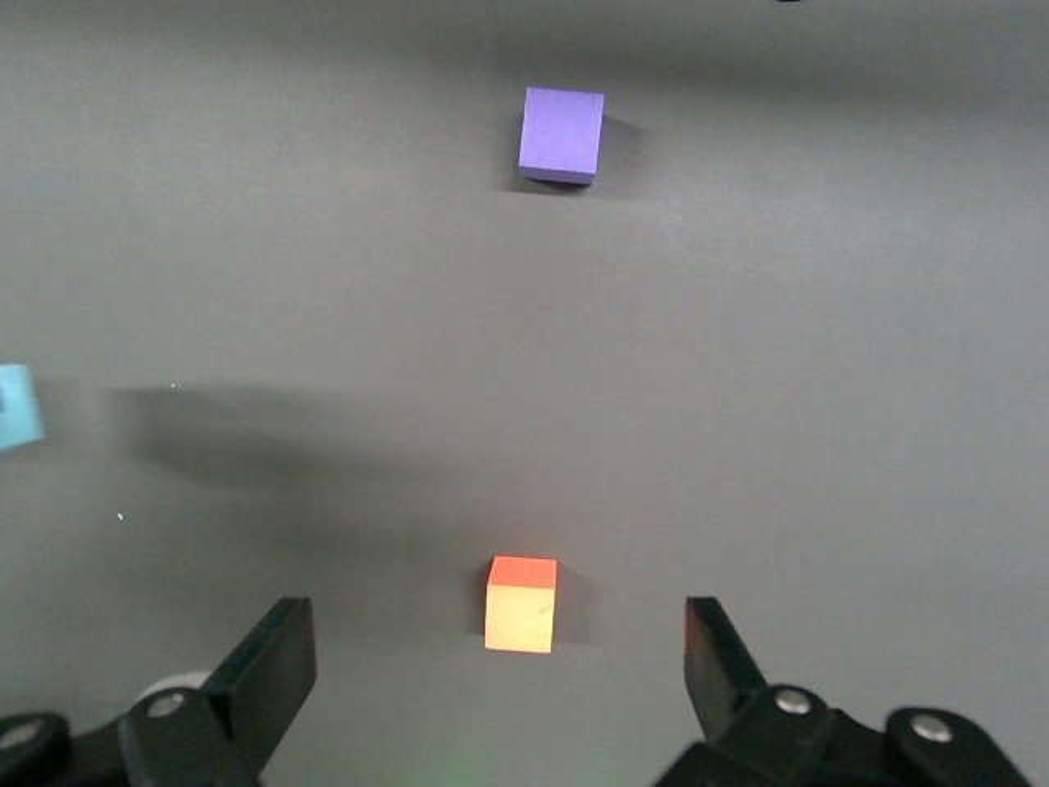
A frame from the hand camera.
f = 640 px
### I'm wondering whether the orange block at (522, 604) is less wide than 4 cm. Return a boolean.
false

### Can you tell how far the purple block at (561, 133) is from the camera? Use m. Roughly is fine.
roughly 0.49 m

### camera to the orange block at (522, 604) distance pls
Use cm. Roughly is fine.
roughly 57 cm

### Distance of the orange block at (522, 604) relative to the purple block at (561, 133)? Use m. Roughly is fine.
roughly 0.40 m

